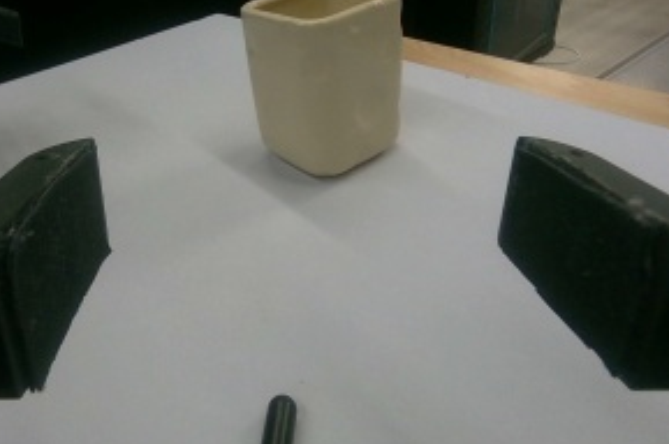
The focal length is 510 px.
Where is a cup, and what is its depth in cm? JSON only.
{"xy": [327, 75], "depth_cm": 29.0}
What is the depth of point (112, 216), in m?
0.335
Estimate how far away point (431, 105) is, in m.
0.409
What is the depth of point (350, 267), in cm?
26.6
